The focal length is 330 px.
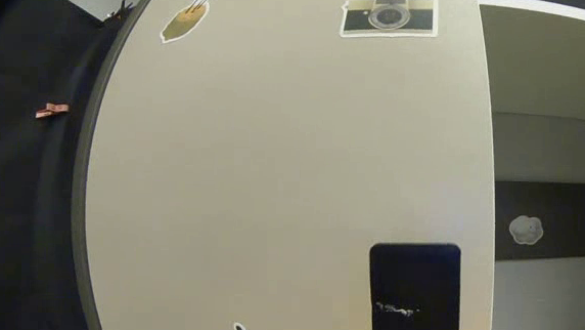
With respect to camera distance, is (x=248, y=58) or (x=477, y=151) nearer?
(x=477, y=151)

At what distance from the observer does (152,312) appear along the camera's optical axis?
0.581 feet

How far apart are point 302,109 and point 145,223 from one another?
0.120 meters

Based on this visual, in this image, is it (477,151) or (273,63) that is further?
(273,63)

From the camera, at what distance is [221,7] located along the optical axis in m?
0.207

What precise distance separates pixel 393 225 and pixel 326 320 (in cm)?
6.1

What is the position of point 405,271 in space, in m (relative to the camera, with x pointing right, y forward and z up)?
(0.036, 0.096, -0.039)

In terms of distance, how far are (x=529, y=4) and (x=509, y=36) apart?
0.155 feet

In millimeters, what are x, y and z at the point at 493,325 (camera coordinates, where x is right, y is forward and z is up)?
(278, 350, -261)

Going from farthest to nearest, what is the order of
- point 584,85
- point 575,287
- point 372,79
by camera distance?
point 575,287
point 584,85
point 372,79

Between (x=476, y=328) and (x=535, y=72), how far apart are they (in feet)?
0.999

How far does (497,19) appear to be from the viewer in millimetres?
200

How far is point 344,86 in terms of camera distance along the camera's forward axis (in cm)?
15.9

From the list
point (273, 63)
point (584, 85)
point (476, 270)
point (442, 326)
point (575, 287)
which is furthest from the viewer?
point (575, 287)

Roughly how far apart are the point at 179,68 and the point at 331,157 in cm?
13.1

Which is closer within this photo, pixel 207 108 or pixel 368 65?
pixel 368 65

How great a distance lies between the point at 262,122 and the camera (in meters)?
0.170

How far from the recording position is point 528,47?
22.4 cm

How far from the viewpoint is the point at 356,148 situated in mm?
149

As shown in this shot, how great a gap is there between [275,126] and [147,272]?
12.4 cm

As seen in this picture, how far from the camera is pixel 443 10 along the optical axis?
15.1 centimetres

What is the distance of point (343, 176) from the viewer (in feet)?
0.487

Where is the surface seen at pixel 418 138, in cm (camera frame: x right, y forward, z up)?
(5.6, 14.0, 1.5)
